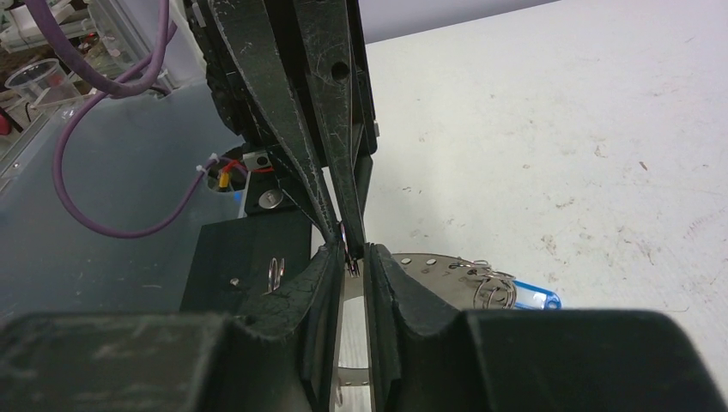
### Compute the depth of the surface at 458,263 in camera coordinates. Report lengths in m. Number only.
0.193

### I'd like to know the distance between the surface at 616,244 and the surface at 483,36. Report lengths in m. Number only.
0.419

### Depth to the surface at 355,311, please. Report lengths in m. Number only.
0.330

